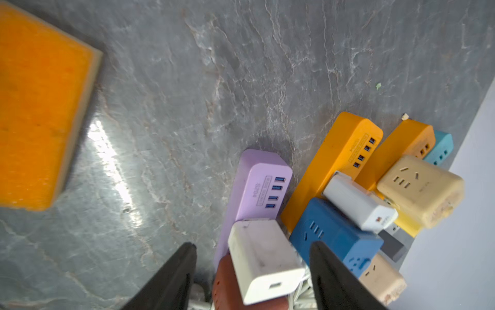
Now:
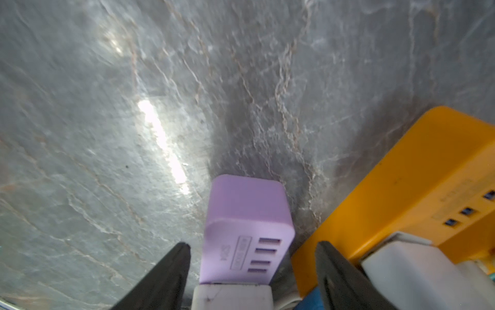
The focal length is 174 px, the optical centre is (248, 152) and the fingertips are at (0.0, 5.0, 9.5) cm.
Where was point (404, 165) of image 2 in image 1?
[334, 137]
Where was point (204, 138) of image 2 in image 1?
[242, 125]
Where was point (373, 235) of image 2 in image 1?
[326, 174]
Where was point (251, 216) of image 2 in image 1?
[271, 163]
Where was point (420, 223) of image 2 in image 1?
[344, 165]
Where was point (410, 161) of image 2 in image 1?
[336, 135]
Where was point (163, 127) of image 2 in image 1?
[222, 118]
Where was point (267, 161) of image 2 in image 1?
[272, 140]
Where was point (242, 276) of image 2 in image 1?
[262, 211]
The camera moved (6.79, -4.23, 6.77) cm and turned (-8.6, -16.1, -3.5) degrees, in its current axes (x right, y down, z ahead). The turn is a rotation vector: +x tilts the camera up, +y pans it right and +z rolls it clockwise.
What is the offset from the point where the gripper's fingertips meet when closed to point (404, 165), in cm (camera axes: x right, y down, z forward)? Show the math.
In image 1: (334, 137)
Lens distortion: small
With the camera's turn undone = (334, 137) rotated by (8.6, 16.1, 3.5) degrees = (412, 112)
Parallax in y = 112 - 165 = -53 px
Pixels from centre = 112 - 152 = -40 px
Depth = (focal length · move down - pixels from centre · move ahead) / parallax = (174 · (-4.23) - (-40) · 6.77) / (-53) = (-736.02 - (-270.8)) / (-53) = -465.22 / (-53) = 8.8 cm
Right of the camera = (x - centre x) · depth / focal length = (404 - 248) · 8.8 / 174 = 7.9 cm
Down from the camera = (y - centre y) · depth / focal length = (165 - 152) · 8.8 / 174 = 0.7 cm
Offset = (right, down, depth) - fingertips = (7.9, 0.7, 8.8) - (0.0, 5.0, 9.5) = (7.9, -4.3, -0.7) cm
Between the fingers? no
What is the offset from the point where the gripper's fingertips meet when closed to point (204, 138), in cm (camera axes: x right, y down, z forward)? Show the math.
In image 1: (242, 125)
Lens distortion: small
With the camera's turn undone = (242, 125) rotated by (8.6, 16.1, 3.5) degrees = (295, 97)
Parallax in x = 295 - 204 = 91 px
Pixels from centre = 295 - 248 = 47 px
Depth = (focal length · move right - pixels from centre · move ahead) / parallax = (174 · 6.79 - 47 · 6.77) / 91 = (1181.46 - 318.19) / 91 = 863.27 / 91 = 9.5 cm
Right of the camera = (x - centre x) · depth / focal length = (204 - 248) · 9.5 / 174 = -2.4 cm
Down from the camera = (y - centre y) · depth / focal length = (138 - 152) · 9.5 / 174 = -0.8 cm
Offset = (right, down, depth) - fingertips = (-2.4, -0.8, 9.5) - (0.0, 5.0, 9.5) = (-2.4, -5.8, 0.0) cm
Between the fingers? no
